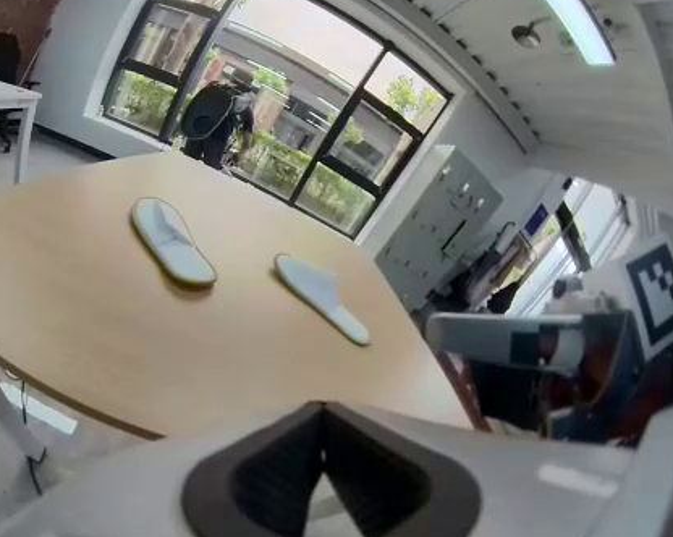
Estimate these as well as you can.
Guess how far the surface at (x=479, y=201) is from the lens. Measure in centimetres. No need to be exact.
~237 centimetres

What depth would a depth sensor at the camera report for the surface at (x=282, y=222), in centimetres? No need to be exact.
~82 centimetres

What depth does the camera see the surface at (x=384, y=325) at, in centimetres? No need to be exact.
~60 centimetres

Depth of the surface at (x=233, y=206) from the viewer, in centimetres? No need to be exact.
~69 centimetres

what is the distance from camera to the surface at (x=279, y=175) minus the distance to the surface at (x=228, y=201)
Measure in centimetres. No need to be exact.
~196 centimetres

